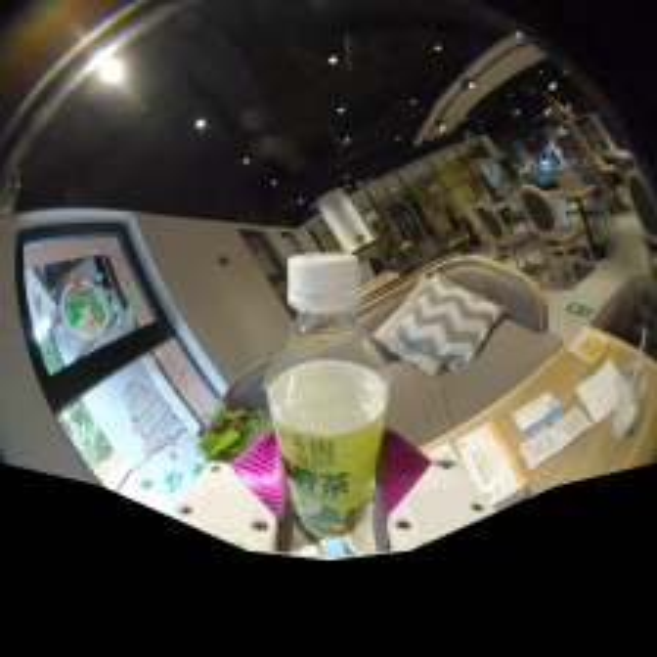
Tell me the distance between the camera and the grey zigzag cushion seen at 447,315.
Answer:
1.06 metres
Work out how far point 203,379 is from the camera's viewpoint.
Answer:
1.68 metres
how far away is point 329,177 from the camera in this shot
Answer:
4.70 metres
